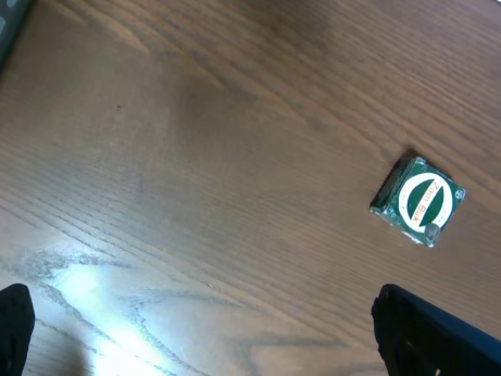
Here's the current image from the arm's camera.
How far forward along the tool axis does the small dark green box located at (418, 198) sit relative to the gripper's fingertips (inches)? 8.5
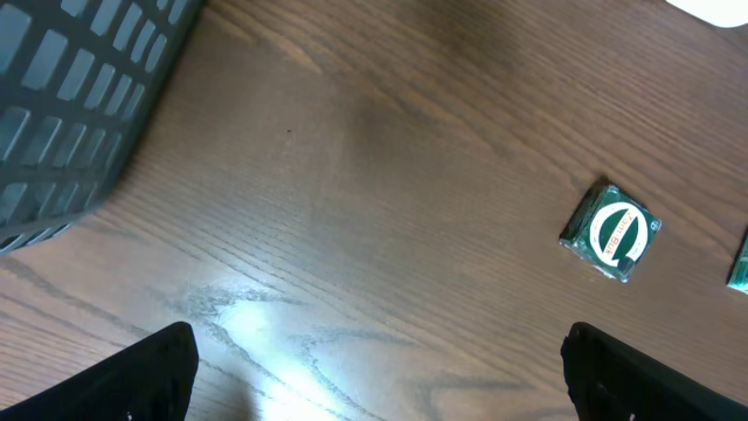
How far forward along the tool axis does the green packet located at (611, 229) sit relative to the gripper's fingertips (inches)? 8.5
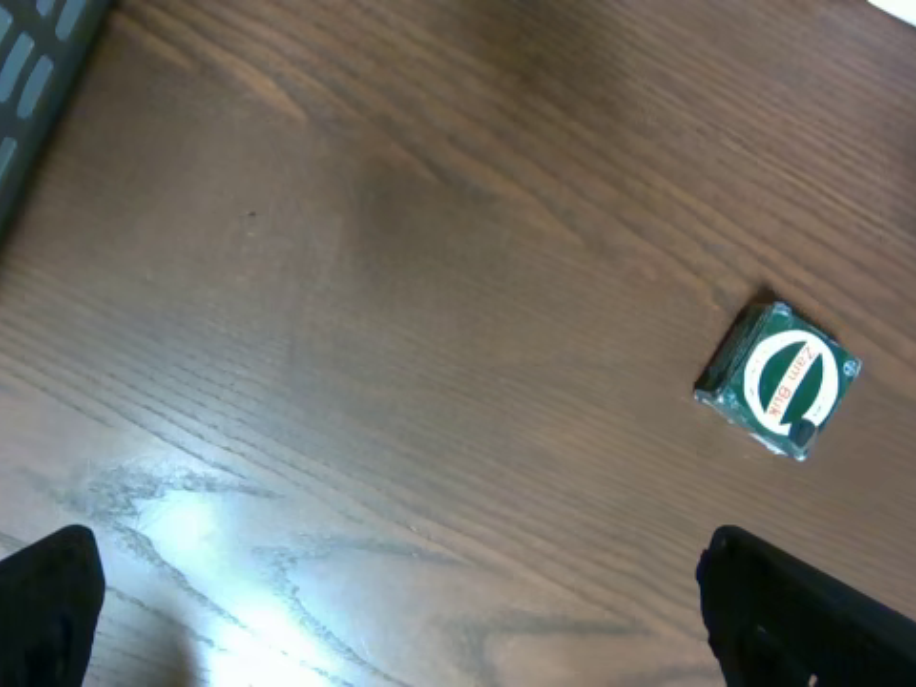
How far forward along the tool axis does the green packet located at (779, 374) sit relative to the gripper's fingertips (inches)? 8.5
